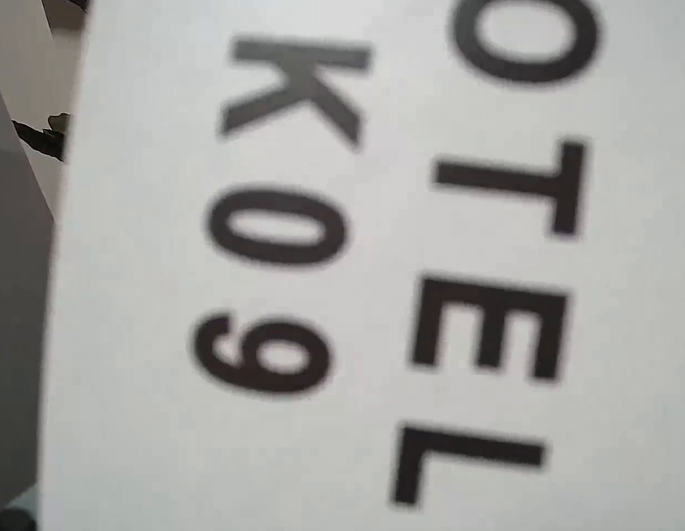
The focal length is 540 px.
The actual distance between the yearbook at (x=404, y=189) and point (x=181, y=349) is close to 3 cm.
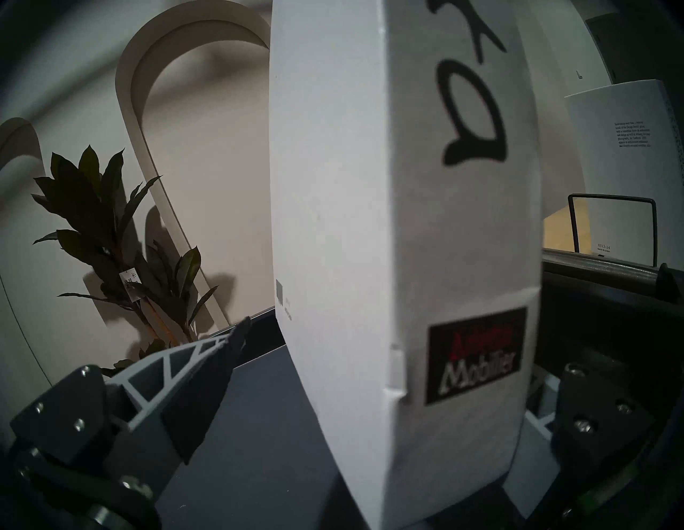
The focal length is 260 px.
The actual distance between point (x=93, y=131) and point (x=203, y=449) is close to 144 cm.
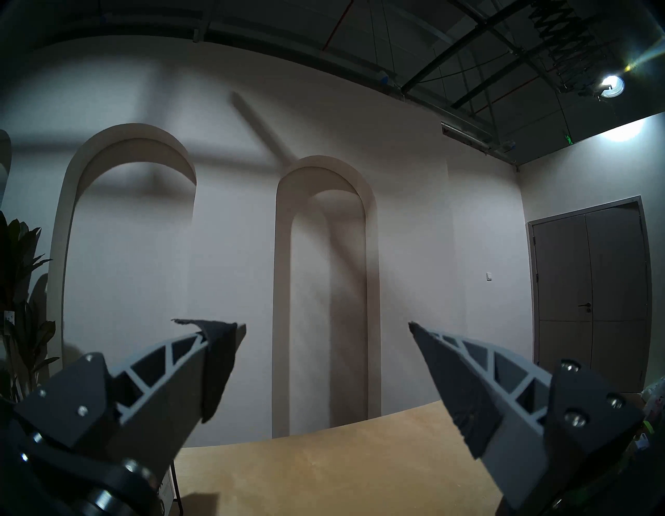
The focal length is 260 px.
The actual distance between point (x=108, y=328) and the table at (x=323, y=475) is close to 151 cm.
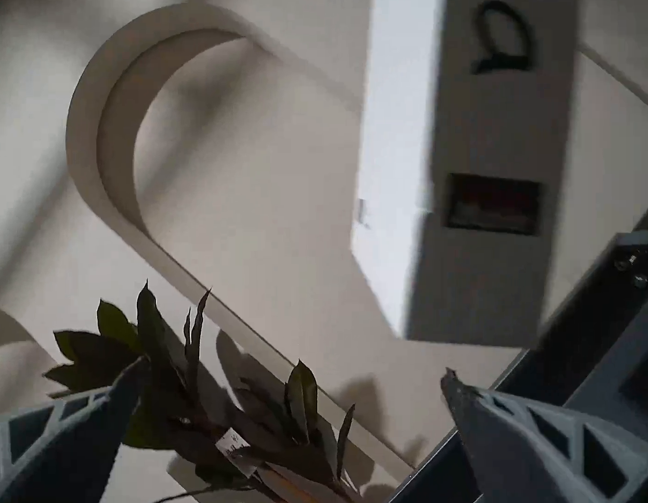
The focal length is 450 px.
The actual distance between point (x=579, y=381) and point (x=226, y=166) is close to 138 cm.
